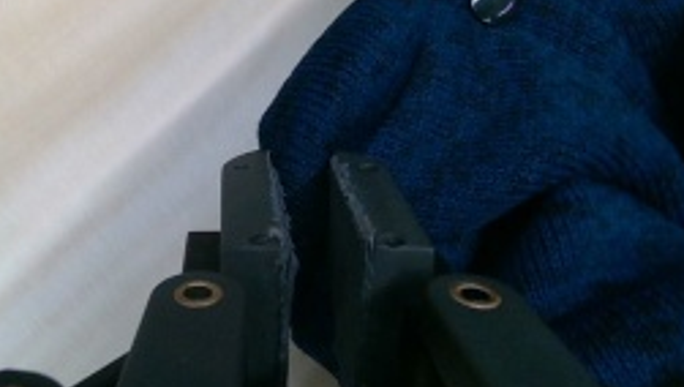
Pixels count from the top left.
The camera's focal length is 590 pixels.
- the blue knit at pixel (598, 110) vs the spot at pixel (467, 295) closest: the spot at pixel (467, 295)
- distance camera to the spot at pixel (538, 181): 4.6 in
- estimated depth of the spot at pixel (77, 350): 6.5 in
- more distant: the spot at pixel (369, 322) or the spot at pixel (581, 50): the spot at pixel (581, 50)
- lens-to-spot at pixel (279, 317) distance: 3.2 in
